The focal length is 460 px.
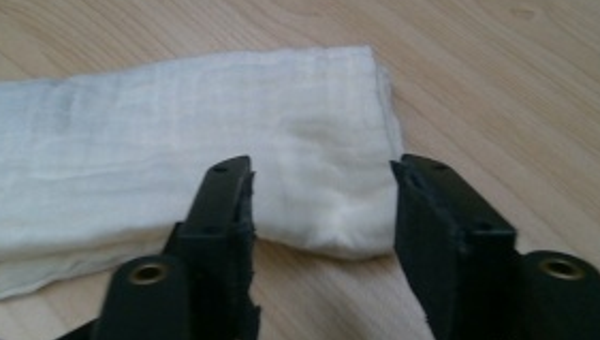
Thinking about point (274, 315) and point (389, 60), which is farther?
point (389, 60)

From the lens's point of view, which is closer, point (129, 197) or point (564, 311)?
point (564, 311)

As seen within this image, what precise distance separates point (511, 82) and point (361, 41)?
59mm

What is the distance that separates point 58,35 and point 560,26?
0.675 ft

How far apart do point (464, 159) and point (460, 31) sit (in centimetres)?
6.1

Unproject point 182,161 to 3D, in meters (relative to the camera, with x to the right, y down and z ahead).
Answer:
(-0.037, -0.003, 0.146)

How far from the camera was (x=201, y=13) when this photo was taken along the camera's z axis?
7.52 inches

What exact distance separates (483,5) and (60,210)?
18.2cm

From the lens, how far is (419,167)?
0.307 ft

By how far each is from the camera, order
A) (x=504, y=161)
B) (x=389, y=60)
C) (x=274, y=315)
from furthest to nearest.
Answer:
(x=389, y=60) → (x=504, y=161) → (x=274, y=315)

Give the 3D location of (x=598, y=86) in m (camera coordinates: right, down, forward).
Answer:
(0.113, -0.032, 0.177)

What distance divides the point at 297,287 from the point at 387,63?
0.094 meters

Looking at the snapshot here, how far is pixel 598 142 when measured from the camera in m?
0.165

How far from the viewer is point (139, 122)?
0.157 metres

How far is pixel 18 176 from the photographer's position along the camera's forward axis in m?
0.146

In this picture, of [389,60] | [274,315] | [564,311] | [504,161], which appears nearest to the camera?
[564,311]

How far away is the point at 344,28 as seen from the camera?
0.189 metres

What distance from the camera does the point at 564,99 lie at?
0.571 feet

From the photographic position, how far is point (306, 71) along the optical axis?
16.0 cm

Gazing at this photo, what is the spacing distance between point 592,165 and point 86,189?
16.9 centimetres

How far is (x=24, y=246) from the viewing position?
137 millimetres

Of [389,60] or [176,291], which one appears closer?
[176,291]

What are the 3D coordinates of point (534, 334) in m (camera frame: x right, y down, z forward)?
(0.032, 0.022, 0.063)
